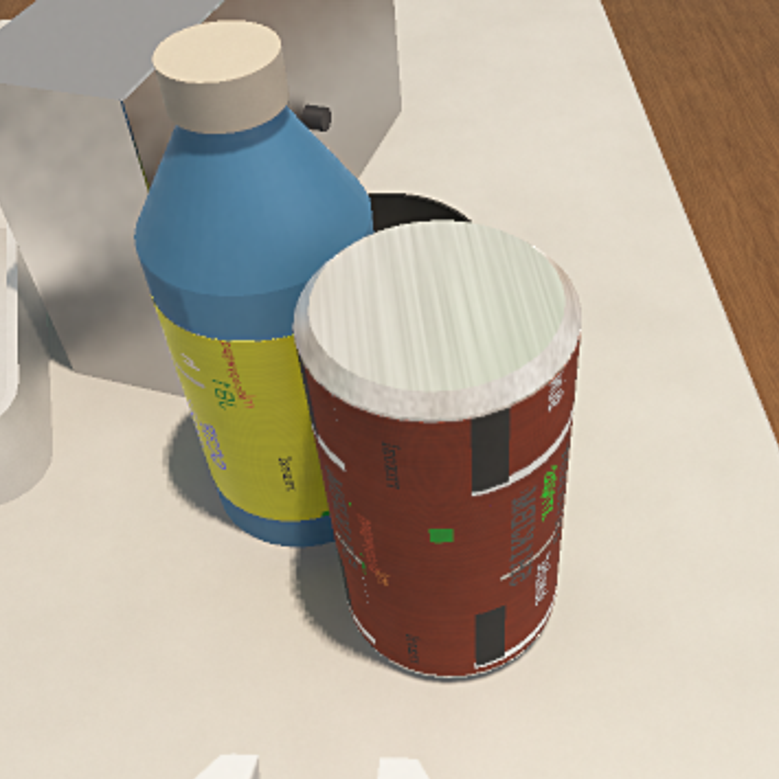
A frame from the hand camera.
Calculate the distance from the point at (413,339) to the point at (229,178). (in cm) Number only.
6.4

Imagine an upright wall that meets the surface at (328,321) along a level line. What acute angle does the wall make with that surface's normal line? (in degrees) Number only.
0

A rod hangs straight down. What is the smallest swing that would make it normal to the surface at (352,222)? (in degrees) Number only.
59

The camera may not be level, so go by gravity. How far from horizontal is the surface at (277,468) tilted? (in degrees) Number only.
90

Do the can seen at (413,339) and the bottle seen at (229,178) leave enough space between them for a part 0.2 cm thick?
yes

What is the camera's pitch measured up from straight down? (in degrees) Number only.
44

